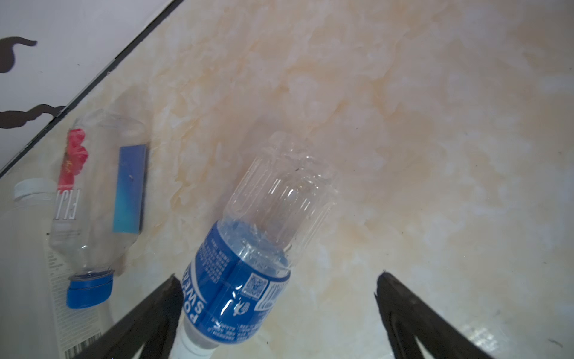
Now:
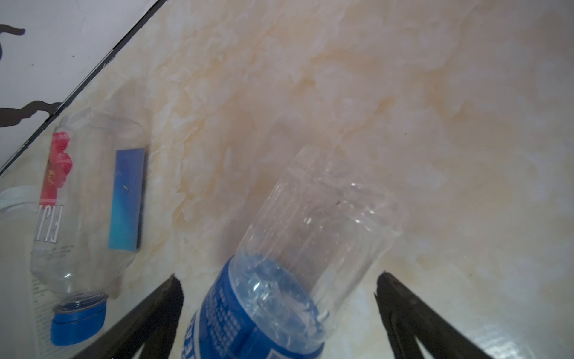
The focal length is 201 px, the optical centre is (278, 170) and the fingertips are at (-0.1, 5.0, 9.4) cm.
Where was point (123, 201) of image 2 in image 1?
[127, 189]
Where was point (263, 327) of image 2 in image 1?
[245, 259]
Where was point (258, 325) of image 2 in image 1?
[241, 258]
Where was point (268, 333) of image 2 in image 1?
[249, 263]
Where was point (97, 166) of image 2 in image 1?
[105, 159]
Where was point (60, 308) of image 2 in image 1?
[75, 277]
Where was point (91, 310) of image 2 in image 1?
[101, 280]
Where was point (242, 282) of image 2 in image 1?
[228, 232]
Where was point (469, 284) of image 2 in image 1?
[401, 239]
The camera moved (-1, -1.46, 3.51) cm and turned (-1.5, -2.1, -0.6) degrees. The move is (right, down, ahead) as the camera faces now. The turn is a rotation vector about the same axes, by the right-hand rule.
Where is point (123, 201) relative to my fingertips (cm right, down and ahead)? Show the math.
In image 1: (127, 189)
Lens distortion: small
Corrected for the turn = (127, 189) rotated by (1.5, 2.1, 0.6) degrees = (138, 182)
Shift in y = 182 − 201 = -19 px
Pixels from centre = 182 − 170 = 12 px
Depth = (focal length × move down − pixels from centre × move ahead) ÷ shift = (201 × (-1.46) − 12 × 3.51) ÷ (-19) = (-293.46 − 42.12) ÷ (-19) = -335.58 ÷ (-19) = 17.7 cm
Right of the camera ≈ -13.7 cm
Down from the camera ≈ 2.5 cm
Offset = (right, down, depth) − fingertips = (-13.7, 2.5, 17.7) − (-0.1, 5.0, 9.4) = (-13.6, -2.5, 8.3) cm
Would the fingertips close on that exact spot? no
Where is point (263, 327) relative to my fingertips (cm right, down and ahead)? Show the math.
In image 1: (245, 259)
Lens distortion: small
Corrected for the turn = (245, 259) rotated by (1.5, 2.1, 0.6) degrees = (252, 252)
Shift in y = 252 − 327 = -75 px
Pixels from centre = 252 − 170 = 82 px
Depth = (focal length × move down − pixels from centre × move ahead) ÷ shift = (201 × (-1.46) − 82 × 3.51) ÷ (-75) = (-293.46 − 287.82) ÷ (-75) = -581.28 ÷ (-75) = 7.8 cm
Right of the camera ≈ -0.6 cm
Down from the camera ≈ 5.7 cm
Offset = (right, down, depth) − fingertips = (-0.6, 5.7, 7.8) − (-0.1, 5.0, 9.4) = (-0.5, 0.7, -1.6) cm
Would the fingertips close on that exact spot? yes
